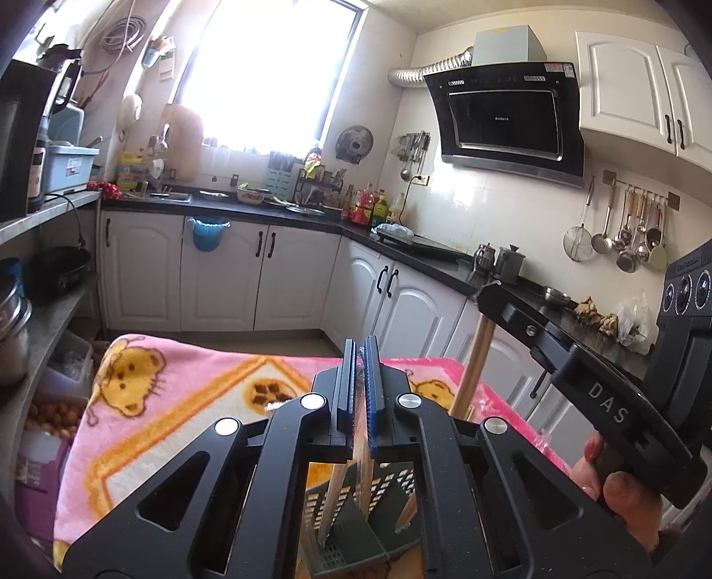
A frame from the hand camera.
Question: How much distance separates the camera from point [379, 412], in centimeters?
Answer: I'd say 7.4 centimeters.

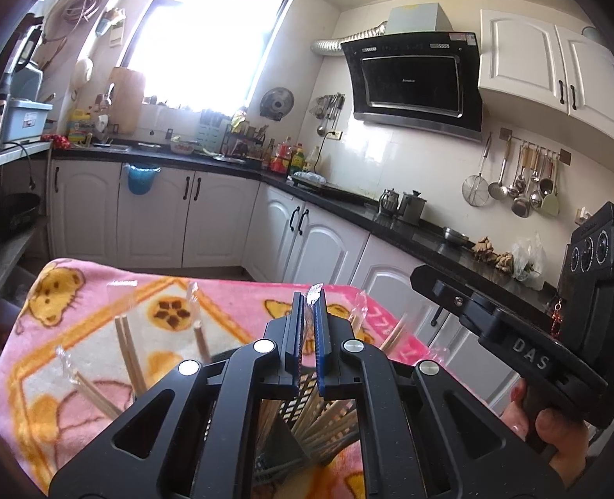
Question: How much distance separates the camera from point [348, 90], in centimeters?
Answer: I'd say 158.8 centimeters.

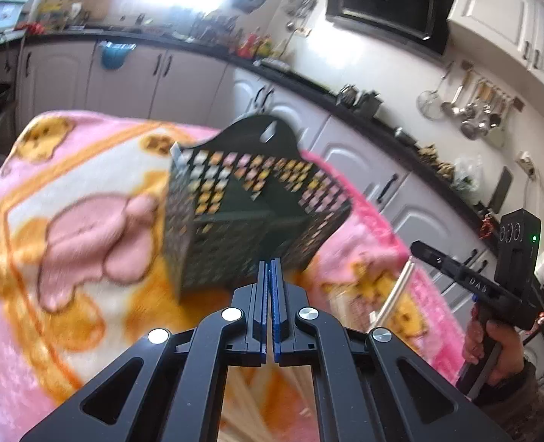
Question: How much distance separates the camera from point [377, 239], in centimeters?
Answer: I'd say 46.6 centimeters.

